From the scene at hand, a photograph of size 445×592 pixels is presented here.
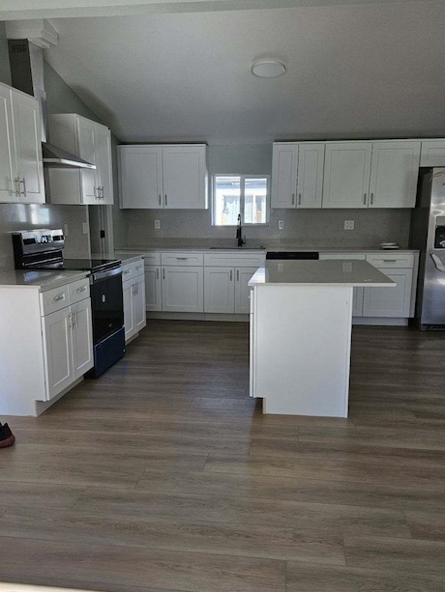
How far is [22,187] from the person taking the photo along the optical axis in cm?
357

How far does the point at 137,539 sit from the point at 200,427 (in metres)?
1.15

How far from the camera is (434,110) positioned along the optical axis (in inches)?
213

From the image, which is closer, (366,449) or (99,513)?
(99,513)

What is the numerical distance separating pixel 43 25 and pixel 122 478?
135 inches

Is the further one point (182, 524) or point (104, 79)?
point (104, 79)

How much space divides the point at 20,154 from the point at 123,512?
8.33 feet

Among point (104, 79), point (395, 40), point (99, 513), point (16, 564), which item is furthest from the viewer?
point (104, 79)

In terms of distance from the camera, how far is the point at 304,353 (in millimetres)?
3284

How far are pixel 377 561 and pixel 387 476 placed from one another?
0.70 meters

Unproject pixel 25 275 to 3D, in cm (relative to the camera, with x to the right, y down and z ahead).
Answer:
(-138, -14, 359)

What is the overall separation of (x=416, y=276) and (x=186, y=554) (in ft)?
15.7

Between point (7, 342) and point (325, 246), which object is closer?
point (7, 342)

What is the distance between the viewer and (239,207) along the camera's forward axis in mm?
6577

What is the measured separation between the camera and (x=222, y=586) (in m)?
1.72

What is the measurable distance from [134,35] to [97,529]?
389 centimetres

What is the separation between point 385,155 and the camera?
590 centimetres

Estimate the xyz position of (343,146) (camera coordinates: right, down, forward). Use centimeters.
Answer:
(139, -170, 594)

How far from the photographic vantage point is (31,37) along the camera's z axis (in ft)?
13.0

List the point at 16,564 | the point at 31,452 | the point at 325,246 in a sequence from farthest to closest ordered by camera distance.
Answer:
the point at 325,246 > the point at 31,452 > the point at 16,564

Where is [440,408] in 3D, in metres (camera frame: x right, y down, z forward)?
(1.48, 0.77, 3.41)

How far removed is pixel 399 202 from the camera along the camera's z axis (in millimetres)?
5972

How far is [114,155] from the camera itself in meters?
6.26
